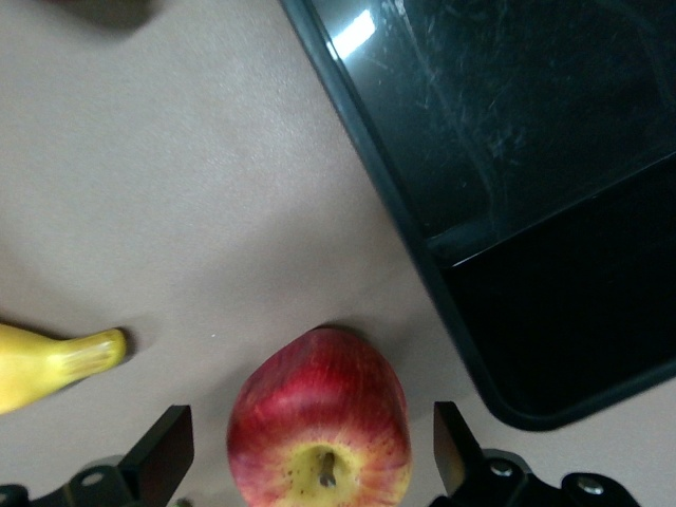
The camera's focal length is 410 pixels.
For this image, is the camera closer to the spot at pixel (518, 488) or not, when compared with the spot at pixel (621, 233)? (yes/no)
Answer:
Yes
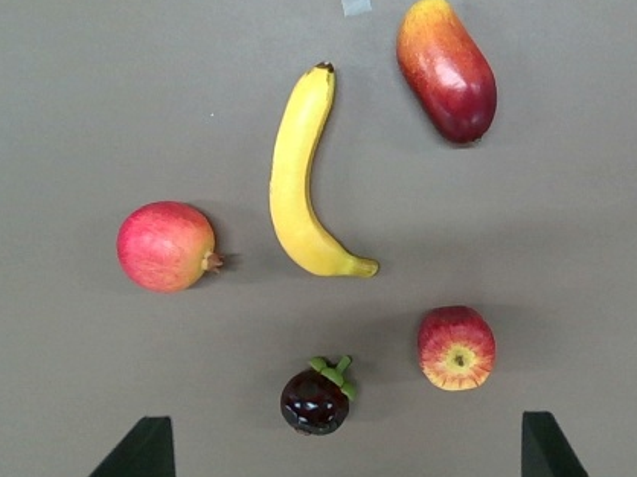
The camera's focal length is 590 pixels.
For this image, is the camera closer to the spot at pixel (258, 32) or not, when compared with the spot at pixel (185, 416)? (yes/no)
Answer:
Yes
